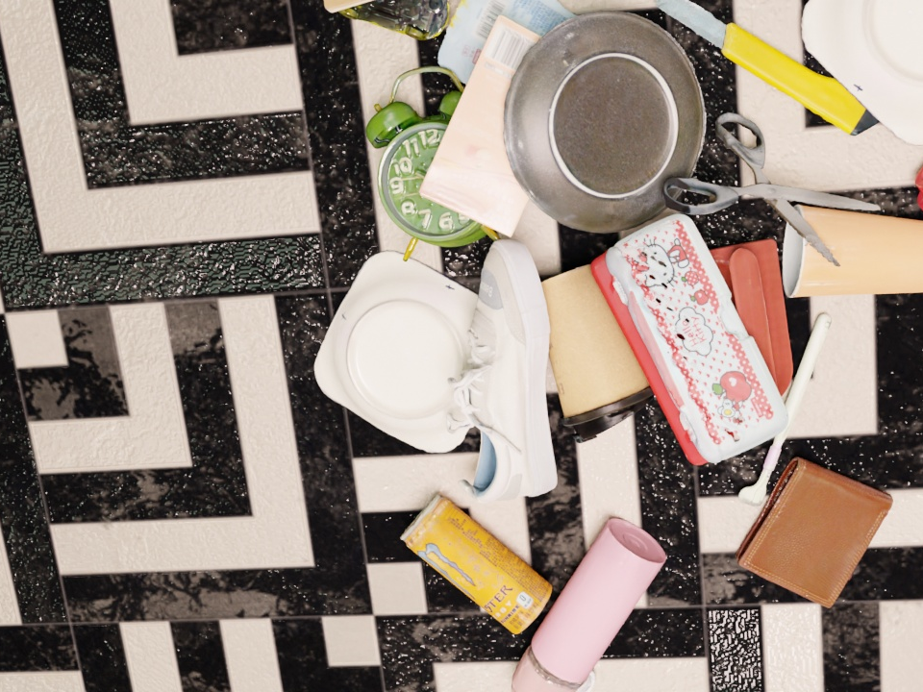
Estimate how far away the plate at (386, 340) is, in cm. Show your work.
Edges: (318, 352), (469, 427)
True span parallel to the image plane ~ 15.7 cm
Span in the image = sqrt((469 - 318)**2 + (427 - 352)**2) = 169 px
Focal length ~ 880 px
Distance from the camera = focal length * true span / span in the image = 880 * 15.7 / 169 = 81.8 cm
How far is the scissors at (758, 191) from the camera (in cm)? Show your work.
Edges: (726, 112), (874, 211)
True span parallel to the image plane ~ 14.6 cm
Span in the image = sqrt((874 - 726)**2 + (211 - 112)**2) = 178 px
Distance from the camera = focal length * true span / span in the image = 880 * 14.6 / 178 = 72.2 cm
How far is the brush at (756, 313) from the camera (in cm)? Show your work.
Edges: (721, 247), (785, 392)
True span parallel to the image plane ~ 13.8 cm
Span in the image = sqrt((785 - 721)**2 + (392 - 247)**2) = 158 px
Distance from the camera = focal length * true span / span in the image = 880 * 13.8 / 158 = 76.9 cm
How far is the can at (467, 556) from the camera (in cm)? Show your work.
Edges: (417, 514), (539, 616)
True span parallel to the image plane ~ 15.1 cm
Span in the image = sqrt((539 - 417)**2 + (616 - 514)**2) = 159 px
Distance from the camera = focal length * true span / span in the image = 880 * 15.1 / 159 = 83.6 cm
